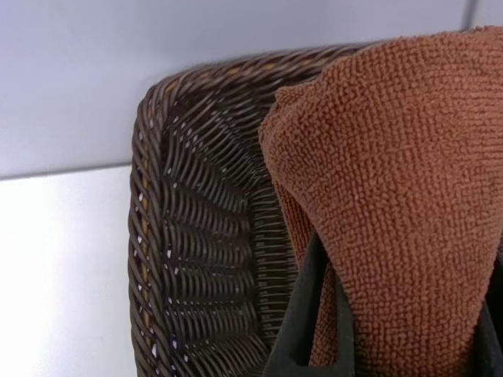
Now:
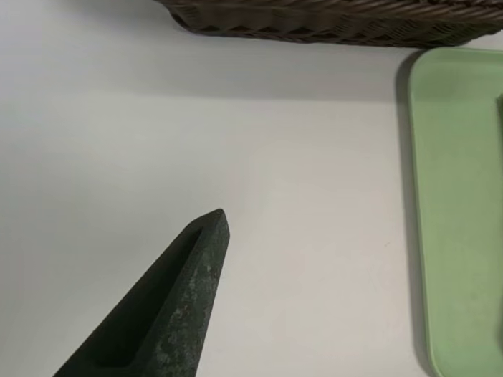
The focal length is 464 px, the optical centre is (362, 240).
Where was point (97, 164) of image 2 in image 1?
out of view
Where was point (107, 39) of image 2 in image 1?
out of view
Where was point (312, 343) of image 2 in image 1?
out of view
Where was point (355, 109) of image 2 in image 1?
out of view
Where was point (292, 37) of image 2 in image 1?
hidden
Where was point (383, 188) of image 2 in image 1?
out of view
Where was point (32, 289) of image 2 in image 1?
out of view
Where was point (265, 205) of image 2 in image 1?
out of view
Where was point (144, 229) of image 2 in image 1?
out of view
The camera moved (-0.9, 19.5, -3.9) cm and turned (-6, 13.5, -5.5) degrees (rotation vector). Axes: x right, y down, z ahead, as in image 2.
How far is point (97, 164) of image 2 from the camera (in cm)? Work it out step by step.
In image 1: out of view, so can't triangulate
Estimated depth ≈ 31.3 cm
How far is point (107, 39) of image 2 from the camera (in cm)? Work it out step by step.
In image 1: out of view, so can't triangulate
Estimated depth ≈ 32.9 cm
